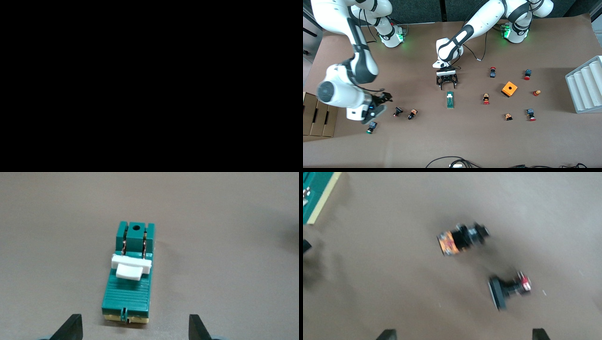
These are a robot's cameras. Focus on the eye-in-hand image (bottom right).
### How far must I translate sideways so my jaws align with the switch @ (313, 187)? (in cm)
26.0 cm left

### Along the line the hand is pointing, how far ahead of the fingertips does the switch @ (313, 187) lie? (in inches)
9.2 in

